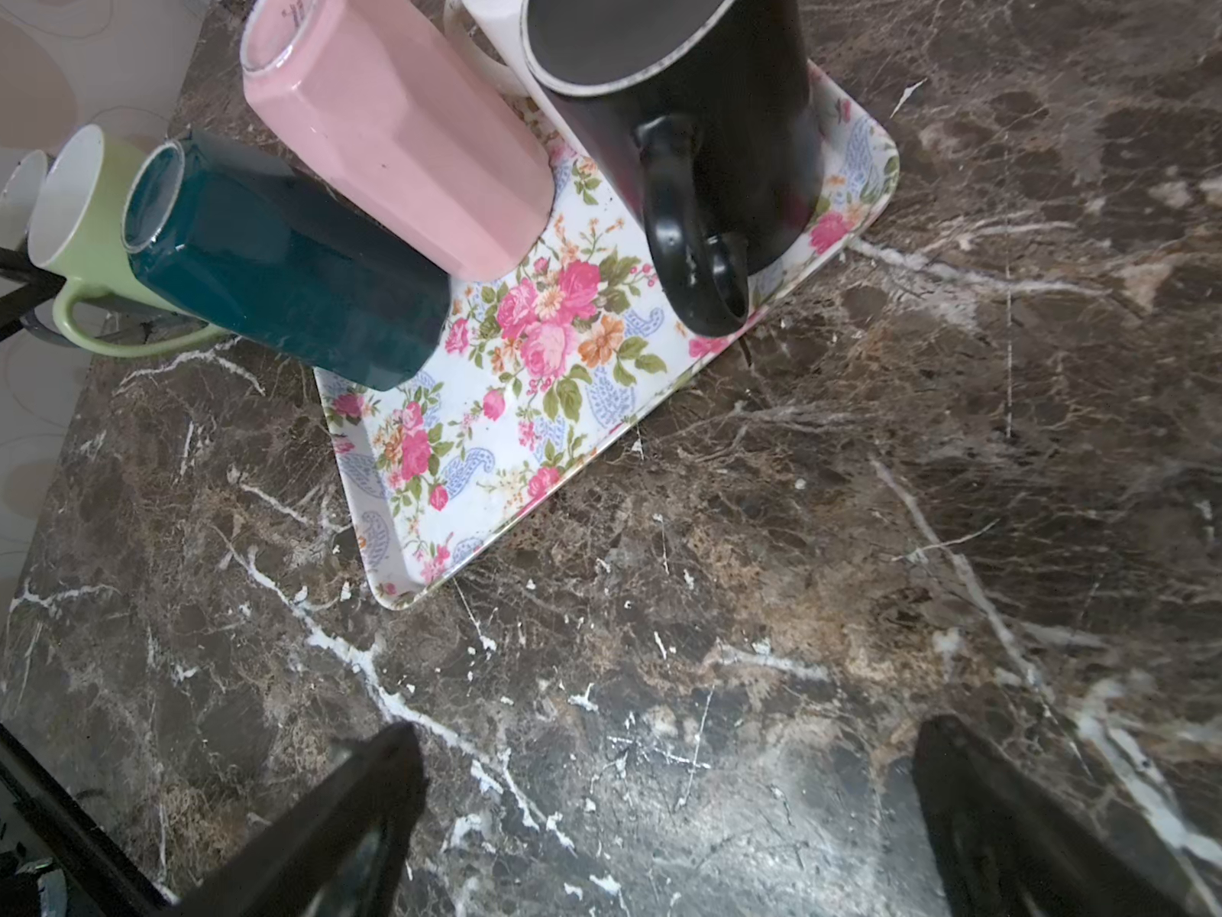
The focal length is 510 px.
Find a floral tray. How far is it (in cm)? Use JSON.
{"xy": [563, 354], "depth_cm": 25.1}
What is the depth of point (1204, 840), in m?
0.14
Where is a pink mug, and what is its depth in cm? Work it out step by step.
Pixel: (364, 90)
Endpoints: (333, 186), (461, 58)
Size in the image = √((461 - 333)² + (186 - 58)²) = 181 px
Physical size ≈ 7.3 cm
Distance from the camera = focal length × physical size / size in the image = 510 × 7.3 / 181 = 20.6 cm
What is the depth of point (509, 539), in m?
0.25
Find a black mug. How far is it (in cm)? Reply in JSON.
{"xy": [675, 84], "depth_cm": 13.6}
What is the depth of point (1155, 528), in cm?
15.2
